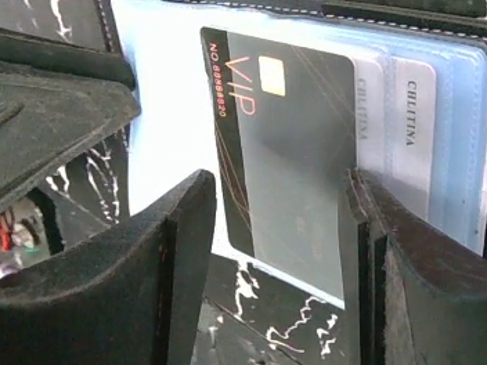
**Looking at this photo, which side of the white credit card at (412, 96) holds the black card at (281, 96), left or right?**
Left

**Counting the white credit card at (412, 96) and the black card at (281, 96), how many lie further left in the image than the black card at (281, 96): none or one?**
None

